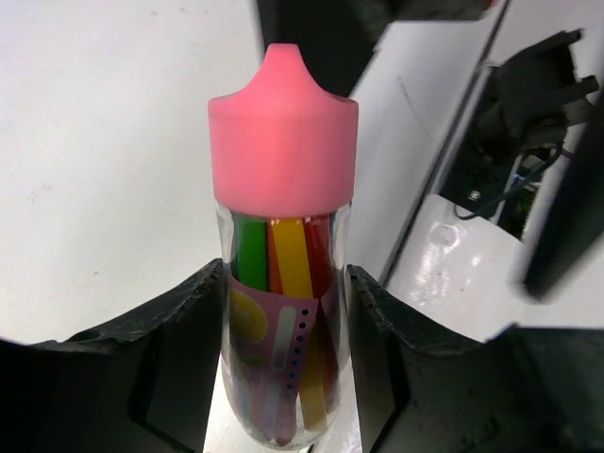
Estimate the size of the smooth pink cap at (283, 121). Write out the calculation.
Real size ≈ 4.6 cm
Edges: (283, 44), (283, 217)
Size in the image = 217 - 44 = 173 px
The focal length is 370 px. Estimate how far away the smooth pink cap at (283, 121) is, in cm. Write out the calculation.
Distance from the camera = focal length × real size / size in the image = 370 × 4.6 / 173 = 9.8 cm
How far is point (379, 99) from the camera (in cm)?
46.6
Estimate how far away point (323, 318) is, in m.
0.122
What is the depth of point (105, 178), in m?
0.418
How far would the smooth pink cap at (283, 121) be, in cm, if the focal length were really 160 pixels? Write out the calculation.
Distance from the camera = focal length × real size / size in the image = 160 × 4.6 / 173 = 4.3 cm
